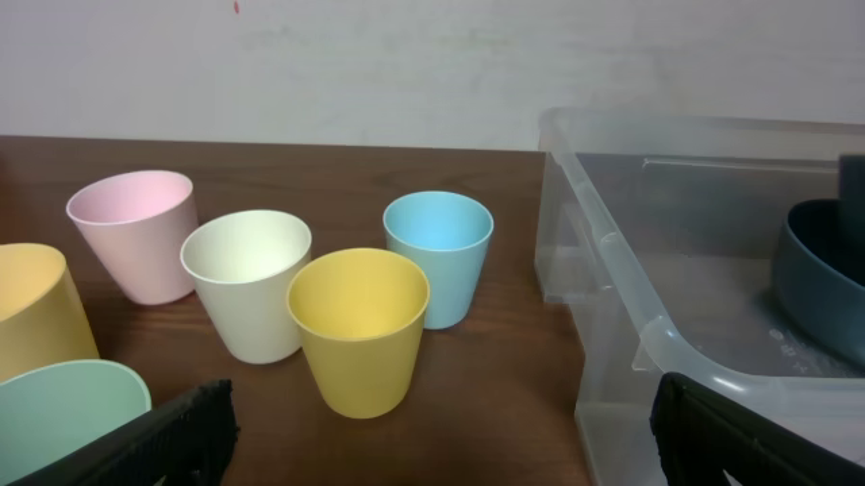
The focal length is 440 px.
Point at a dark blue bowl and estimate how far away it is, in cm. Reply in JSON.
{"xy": [821, 296], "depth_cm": 30.6}
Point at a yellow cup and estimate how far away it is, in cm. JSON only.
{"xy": [358, 292], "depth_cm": 27.9}
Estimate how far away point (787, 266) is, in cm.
33.3
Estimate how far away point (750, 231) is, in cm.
40.3
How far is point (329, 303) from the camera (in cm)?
26.9
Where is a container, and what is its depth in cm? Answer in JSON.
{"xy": [673, 189], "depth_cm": 37.6}
